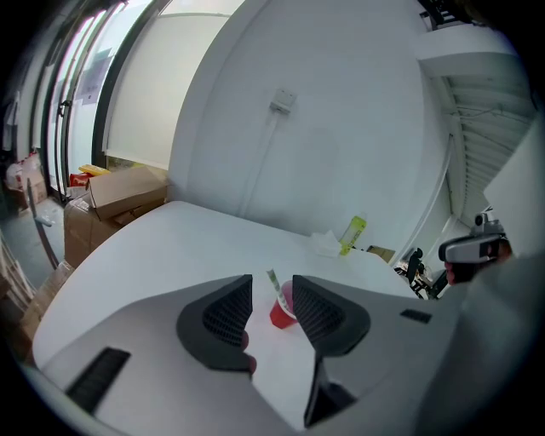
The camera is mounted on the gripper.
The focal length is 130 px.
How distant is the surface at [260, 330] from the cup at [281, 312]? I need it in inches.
roughly 2.3 inches

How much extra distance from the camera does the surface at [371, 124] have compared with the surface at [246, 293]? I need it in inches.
roughly 15.1 inches

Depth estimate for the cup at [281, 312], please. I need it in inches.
roughly 6.6 inches

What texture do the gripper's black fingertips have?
Ridged, with parallel grooves

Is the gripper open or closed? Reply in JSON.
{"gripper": "open"}

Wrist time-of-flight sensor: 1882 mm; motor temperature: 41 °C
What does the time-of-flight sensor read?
The time-of-flight sensor reads 1882 mm.

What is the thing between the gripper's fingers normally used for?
It is normally used for holding a drink.

